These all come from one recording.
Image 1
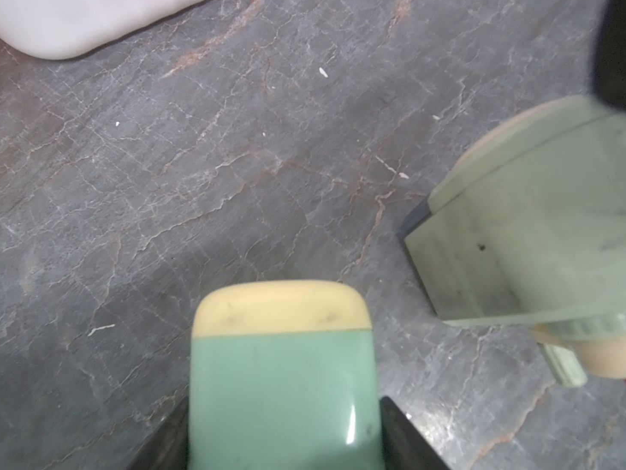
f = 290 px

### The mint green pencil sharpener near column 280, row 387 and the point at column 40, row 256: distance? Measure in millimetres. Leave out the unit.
171

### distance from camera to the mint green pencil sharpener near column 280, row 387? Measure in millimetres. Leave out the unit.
73

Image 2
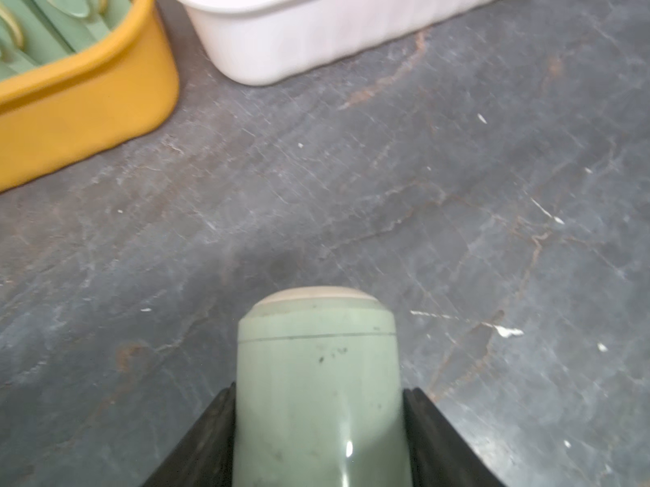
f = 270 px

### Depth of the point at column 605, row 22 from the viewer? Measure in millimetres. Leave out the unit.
249

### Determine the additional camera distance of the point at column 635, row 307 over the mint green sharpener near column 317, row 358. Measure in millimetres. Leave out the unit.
102

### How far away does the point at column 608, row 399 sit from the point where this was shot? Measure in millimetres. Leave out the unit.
159

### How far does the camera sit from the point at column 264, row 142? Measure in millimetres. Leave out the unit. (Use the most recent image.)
210

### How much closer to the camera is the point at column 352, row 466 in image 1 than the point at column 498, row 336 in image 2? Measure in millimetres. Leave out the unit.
98

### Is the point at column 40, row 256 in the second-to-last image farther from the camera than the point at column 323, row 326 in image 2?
Yes.

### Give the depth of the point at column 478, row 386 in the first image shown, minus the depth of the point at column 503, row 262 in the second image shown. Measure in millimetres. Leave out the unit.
-26

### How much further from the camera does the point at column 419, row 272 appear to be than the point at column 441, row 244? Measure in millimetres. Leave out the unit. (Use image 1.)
27

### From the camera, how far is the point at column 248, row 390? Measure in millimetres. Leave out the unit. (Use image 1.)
72

